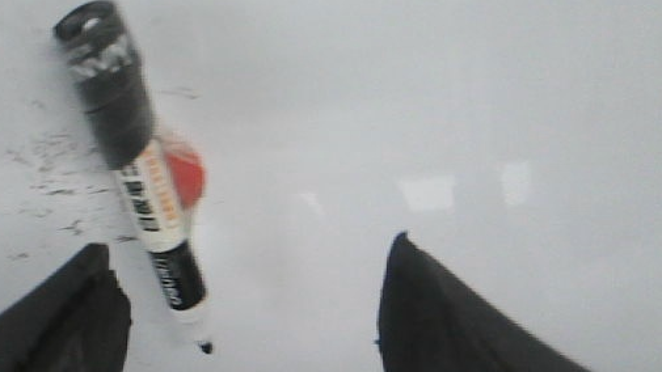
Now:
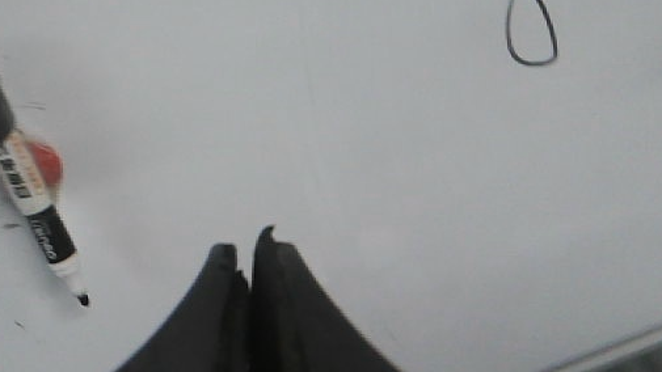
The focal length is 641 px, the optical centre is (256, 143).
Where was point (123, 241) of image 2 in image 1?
[265, 274]
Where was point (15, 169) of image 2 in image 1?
[143, 195]
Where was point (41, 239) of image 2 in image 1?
[165, 281]
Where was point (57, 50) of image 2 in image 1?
[224, 22]
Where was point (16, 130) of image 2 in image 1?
[154, 139]
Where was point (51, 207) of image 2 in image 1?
[184, 243]
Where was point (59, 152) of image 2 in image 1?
[205, 157]
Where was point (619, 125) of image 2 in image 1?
out of view
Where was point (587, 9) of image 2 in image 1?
out of view
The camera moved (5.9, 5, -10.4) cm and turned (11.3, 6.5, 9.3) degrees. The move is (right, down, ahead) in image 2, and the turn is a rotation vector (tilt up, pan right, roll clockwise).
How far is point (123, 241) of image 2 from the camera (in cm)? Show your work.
In image 1: (265, 274)
Lens distortion: small
Corrected for the turn = (265, 274) rotated by (-11.3, -6.5, -9.3) degrees = (224, 416)
Shift in y = 416 - 241 = 175 px
Pixels from centre = 416 - 143 = 273 px
Depth = (focal length × move down - pixels from centre × move ahead) / shift = (641 × 5 - 273 × (-10.4)) / 175 = (3205 - (-2839.2)) / 175 = 6044.2 / 175 = 34.5 cm
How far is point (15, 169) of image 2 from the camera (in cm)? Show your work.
In image 1: (143, 195)
Lens distortion: small
Corrected for the turn = (143, 195) rotated by (-11.3, -6.5, -9.3) degrees = (81, 354)
Shift in y = 354 - 169 = 185 px
Pixels from centre = 354 - 143 = 211 px
Depth = (focal length × move down - pixels from centre × move ahead) / shift = (641 × 5 - 211 × (-10.4)) / 185 = (3205 - (-2194.4)) / 185 = 5399.4 / 185 = 29.2 cm
